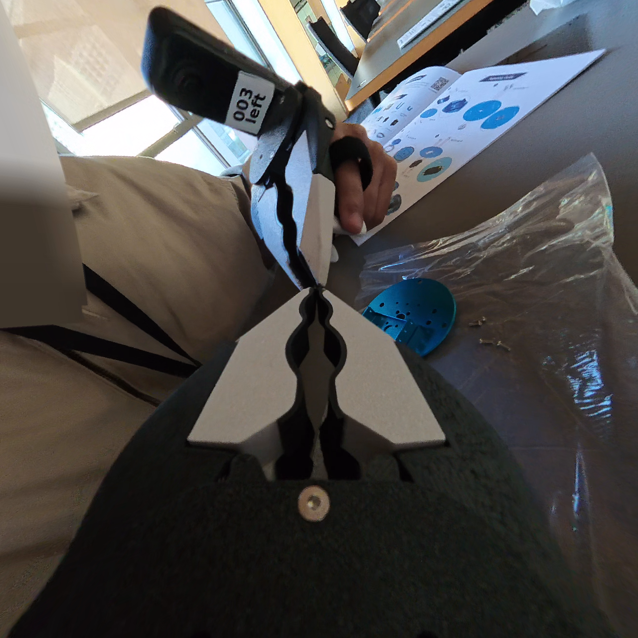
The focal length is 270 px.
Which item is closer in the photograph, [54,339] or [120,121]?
[54,339]

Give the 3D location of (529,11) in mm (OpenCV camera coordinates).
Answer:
(331, -483, 420)

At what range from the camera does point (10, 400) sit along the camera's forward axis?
0.619 feet

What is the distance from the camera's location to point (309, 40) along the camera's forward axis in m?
3.696

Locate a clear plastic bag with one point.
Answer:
(518, 276)

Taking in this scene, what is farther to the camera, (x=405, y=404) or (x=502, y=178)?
(x=502, y=178)

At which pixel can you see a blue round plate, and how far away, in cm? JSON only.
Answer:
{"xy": [414, 317], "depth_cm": 20.0}

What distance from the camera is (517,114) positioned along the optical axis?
0.279 meters

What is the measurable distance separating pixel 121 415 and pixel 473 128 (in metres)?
0.479

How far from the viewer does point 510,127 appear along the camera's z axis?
27.4 cm

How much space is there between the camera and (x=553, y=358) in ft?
0.451

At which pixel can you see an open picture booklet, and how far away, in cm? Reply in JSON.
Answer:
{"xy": [466, 114], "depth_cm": 34.1}

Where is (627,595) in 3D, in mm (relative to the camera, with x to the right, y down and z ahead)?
(101, 90, 87)

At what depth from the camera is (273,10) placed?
133.85 inches

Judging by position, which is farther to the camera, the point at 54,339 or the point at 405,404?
the point at 54,339

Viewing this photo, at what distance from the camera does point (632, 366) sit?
0.118m

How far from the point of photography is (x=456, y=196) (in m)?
0.262

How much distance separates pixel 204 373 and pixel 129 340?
23.4 centimetres

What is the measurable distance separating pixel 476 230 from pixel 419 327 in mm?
100
